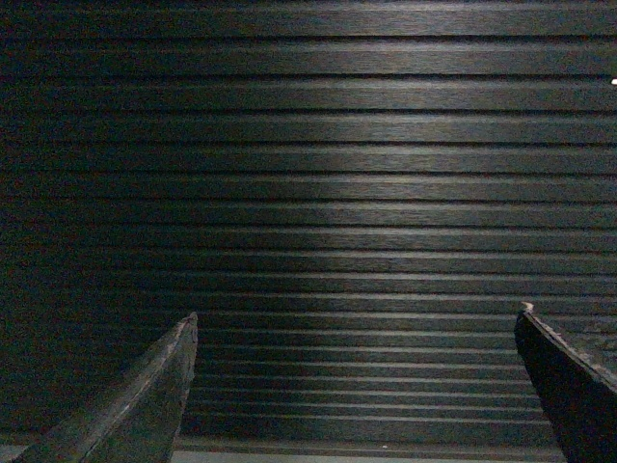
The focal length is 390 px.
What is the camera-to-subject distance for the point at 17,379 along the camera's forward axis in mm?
402

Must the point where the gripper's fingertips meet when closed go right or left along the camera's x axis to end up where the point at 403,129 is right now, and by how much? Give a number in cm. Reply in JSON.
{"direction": "right", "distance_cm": 5.1}

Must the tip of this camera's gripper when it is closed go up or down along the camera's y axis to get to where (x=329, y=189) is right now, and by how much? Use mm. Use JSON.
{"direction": "up", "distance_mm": 61}

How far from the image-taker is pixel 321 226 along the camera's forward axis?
312 millimetres

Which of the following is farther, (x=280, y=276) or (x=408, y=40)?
(x=280, y=276)

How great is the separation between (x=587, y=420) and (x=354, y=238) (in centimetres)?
24.5

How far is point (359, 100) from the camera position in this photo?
26.3 centimetres

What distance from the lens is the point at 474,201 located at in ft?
0.98

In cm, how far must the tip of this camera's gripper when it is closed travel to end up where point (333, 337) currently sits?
27.7

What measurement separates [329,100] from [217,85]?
3.02 inches

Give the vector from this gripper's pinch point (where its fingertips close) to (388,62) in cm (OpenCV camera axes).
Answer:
(3.8, -13.8, 15.0)

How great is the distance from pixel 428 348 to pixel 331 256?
14.0 centimetres

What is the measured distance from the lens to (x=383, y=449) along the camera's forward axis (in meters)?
0.44

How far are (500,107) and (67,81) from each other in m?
0.30

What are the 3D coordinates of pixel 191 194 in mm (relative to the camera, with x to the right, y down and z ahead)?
(-98, -35, 301)

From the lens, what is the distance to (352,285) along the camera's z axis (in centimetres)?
33.9

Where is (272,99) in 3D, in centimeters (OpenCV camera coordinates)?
(-3.1, -9.5, 26.4)

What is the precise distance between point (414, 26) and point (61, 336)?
1.340ft

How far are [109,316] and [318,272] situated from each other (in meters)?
0.20

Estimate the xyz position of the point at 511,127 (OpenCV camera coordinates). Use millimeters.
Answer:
(135, -78, 269)

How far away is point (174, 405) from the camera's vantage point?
3.43 inches

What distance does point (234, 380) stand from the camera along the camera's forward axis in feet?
1.33

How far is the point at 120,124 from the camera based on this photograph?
276 millimetres

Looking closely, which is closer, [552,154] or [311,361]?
[552,154]

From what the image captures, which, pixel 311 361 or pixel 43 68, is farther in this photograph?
pixel 311 361
